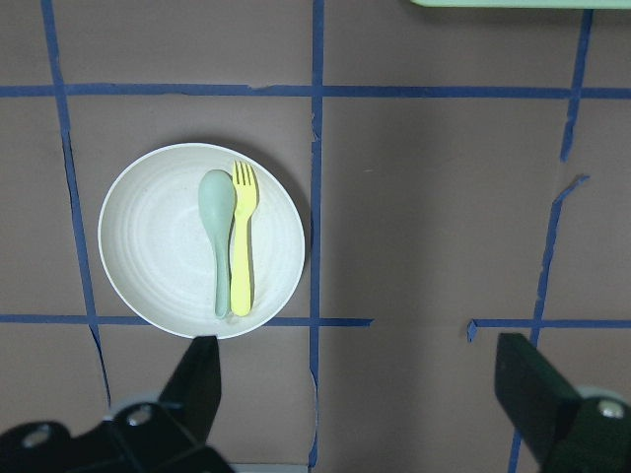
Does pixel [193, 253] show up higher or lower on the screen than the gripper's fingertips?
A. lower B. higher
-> B
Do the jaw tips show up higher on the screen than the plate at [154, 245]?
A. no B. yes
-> A
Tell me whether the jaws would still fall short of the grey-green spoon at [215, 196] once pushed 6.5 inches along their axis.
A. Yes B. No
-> A
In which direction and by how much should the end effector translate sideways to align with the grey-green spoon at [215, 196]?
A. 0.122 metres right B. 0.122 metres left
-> B
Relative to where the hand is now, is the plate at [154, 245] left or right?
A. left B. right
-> A
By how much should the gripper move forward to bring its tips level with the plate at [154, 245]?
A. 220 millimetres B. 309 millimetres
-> B
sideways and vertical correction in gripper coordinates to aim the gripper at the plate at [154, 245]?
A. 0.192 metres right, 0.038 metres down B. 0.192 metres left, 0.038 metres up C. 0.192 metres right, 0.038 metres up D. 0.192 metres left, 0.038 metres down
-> D
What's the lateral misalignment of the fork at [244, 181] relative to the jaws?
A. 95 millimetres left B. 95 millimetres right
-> A
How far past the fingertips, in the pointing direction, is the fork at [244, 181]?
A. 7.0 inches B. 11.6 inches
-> B
